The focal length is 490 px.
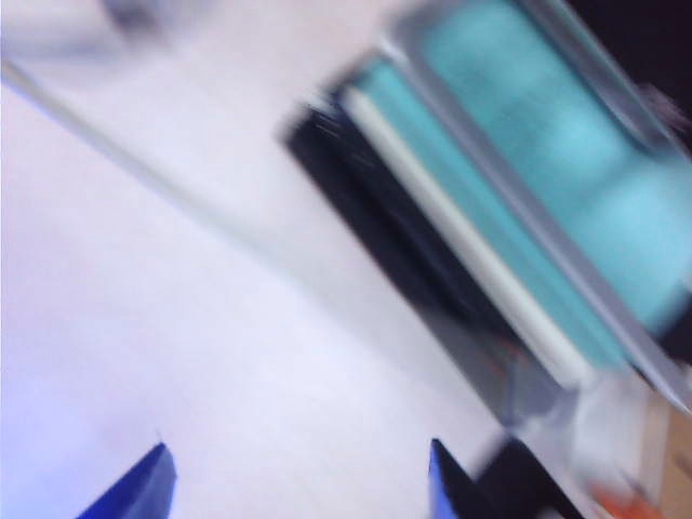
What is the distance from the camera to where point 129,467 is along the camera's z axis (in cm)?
30.8

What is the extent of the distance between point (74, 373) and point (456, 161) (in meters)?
0.280

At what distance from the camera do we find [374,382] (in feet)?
1.219

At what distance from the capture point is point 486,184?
1.068ft

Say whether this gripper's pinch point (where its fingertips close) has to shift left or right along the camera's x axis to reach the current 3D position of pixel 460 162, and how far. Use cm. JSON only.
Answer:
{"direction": "right", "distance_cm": 8.0}

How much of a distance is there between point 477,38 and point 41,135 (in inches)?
12.10

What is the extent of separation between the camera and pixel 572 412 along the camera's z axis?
36.4 cm

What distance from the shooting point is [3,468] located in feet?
0.942

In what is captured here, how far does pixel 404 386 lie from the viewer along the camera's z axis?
0.379 metres

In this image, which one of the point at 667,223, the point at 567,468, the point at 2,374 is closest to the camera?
the point at 2,374

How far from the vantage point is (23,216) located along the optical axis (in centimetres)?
32.0

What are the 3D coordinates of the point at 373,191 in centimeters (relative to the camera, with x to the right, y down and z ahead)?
(1.6, -4.9, 36.2)

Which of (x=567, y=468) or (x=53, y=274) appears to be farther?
(x=567, y=468)

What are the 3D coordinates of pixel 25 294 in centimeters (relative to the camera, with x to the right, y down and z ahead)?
(-20.6, 2.3, 31.1)

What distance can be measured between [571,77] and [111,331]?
371mm

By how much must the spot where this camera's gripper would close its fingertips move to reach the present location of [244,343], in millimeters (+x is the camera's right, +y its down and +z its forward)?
(-67, 23, 252)

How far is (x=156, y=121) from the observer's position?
363 mm

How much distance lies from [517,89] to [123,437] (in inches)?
13.83

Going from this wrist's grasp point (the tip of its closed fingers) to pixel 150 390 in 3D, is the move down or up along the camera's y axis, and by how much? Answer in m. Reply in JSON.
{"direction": "down", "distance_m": 0.050}

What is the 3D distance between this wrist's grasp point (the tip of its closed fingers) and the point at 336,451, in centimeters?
27.5

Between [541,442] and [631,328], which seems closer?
[631,328]

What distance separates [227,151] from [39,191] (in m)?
0.127

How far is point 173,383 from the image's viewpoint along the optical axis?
1.074ft

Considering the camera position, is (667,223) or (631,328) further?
(667,223)

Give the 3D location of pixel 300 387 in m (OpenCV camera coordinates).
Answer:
(-0.037, 0.093, 0.353)

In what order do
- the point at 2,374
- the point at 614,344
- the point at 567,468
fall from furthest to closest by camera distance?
the point at 567,468 > the point at 614,344 > the point at 2,374

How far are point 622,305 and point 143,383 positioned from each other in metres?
0.321
